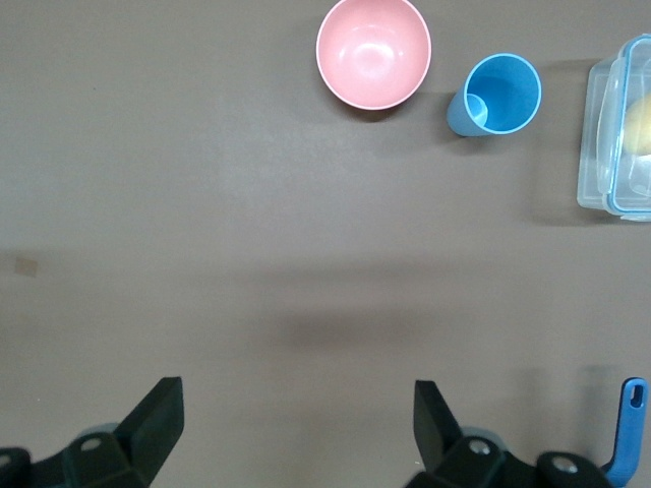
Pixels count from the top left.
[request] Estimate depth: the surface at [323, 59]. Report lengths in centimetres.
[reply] 47.5 centimetres.
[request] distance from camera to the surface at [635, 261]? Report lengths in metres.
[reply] 0.543 metres.
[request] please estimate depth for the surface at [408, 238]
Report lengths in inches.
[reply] 21.2 inches.
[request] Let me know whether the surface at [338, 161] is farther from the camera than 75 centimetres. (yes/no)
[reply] No.
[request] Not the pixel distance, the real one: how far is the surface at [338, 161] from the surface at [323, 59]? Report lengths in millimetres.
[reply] 125 millimetres.
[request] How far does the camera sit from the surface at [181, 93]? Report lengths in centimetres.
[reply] 51.4 centimetres.
